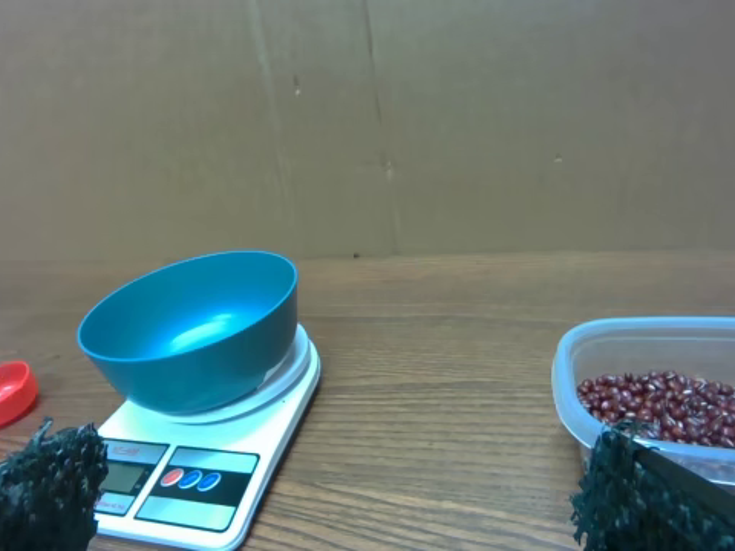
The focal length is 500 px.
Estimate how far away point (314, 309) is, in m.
0.555
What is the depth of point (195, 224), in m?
0.728
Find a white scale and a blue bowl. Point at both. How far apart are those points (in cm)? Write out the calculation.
White scale: at (192, 464), depth ≈ 33.6 cm
Blue bowl: at (195, 369), depth ≈ 32.0 cm
Difference across the image ≈ 6.8 cm
Depth difference = 33.6 − 32.0 = 1.6 cm
Straight-line distance = √(difference across the image² + depth difference²) = √(6.8² + 1.6²) = 7.0 cm
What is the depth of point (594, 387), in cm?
31.3
